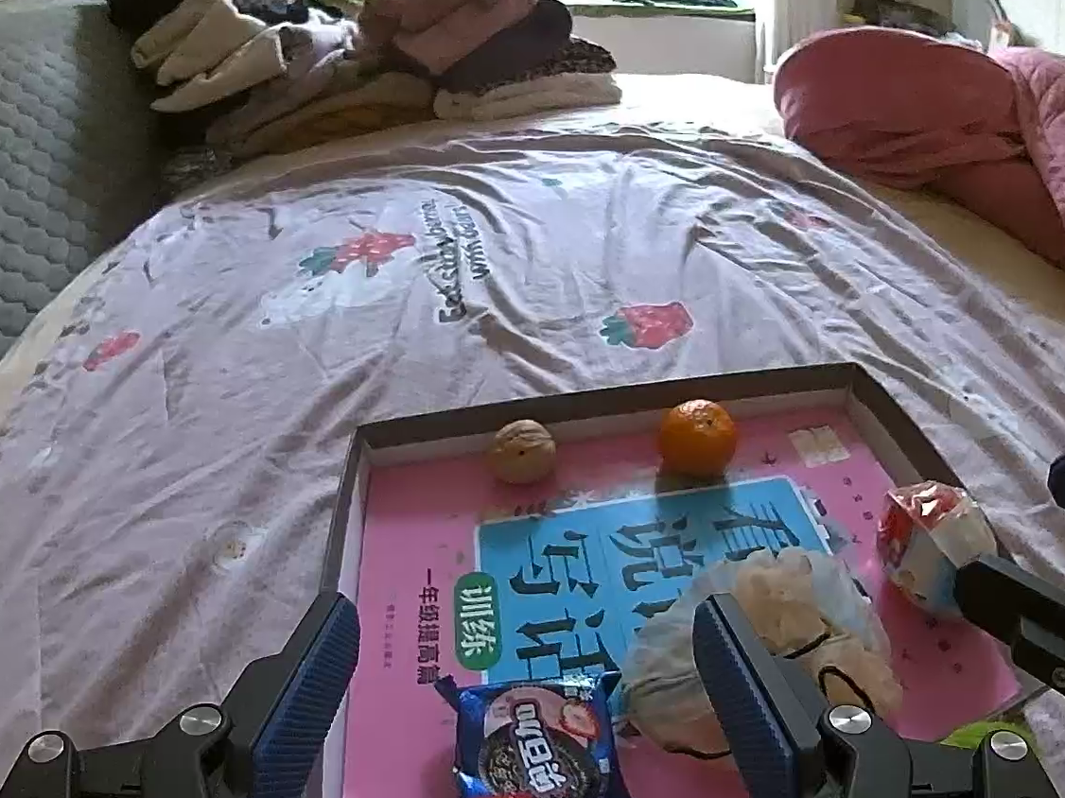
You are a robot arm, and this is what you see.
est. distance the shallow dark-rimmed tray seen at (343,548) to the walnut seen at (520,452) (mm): 99
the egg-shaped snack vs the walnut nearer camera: egg-shaped snack
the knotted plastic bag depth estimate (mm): 178
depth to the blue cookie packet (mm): 173
